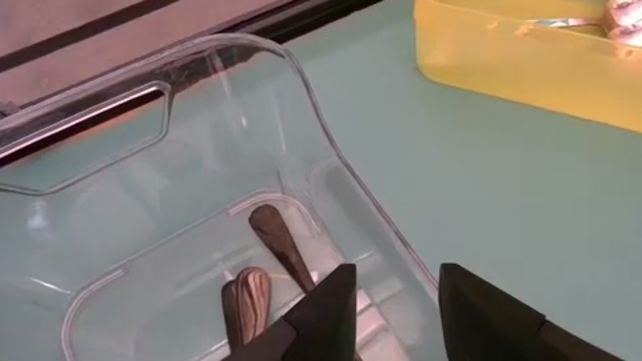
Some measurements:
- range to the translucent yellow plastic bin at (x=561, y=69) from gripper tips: 201 mm.
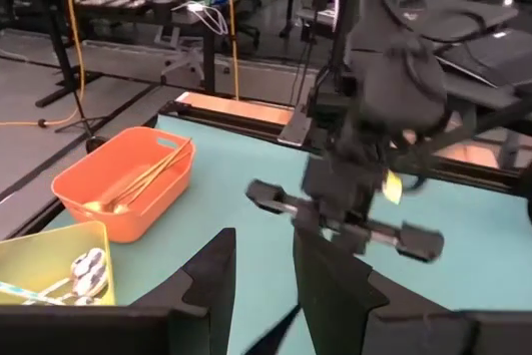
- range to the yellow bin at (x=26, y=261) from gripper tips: 430 mm.
